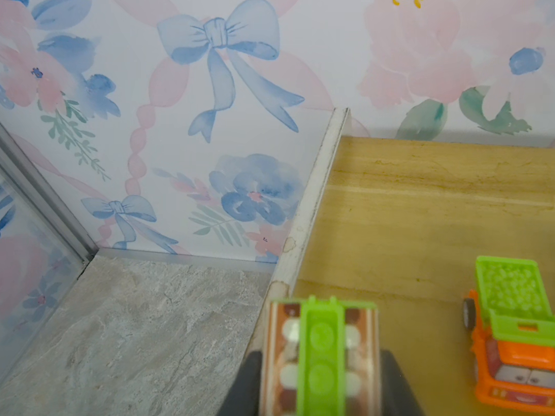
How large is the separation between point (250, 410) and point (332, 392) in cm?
1.6

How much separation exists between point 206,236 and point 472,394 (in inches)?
21.47

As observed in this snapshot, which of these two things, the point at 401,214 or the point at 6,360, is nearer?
the point at 401,214

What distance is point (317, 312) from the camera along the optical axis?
0.078 m

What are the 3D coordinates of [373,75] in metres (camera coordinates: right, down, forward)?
(0.105, -0.137, 0.361)

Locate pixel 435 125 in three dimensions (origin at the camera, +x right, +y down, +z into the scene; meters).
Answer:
(0.184, -0.090, 0.381)

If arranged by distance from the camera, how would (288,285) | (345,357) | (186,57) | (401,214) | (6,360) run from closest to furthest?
(345,357), (288,285), (401,214), (186,57), (6,360)

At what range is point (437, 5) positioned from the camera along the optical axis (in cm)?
29.7

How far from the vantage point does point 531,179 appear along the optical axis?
0.202m

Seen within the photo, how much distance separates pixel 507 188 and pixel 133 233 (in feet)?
2.110

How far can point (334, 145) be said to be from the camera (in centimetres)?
22.3

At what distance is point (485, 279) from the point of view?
0.141 m

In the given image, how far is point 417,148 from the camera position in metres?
0.242

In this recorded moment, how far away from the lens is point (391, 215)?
0.681 ft

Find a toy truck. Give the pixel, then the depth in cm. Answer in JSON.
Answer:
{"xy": [320, 399], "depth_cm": 7.1}

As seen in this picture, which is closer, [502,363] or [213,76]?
[502,363]

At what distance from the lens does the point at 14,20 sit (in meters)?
0.438

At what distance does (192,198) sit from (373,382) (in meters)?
0.538
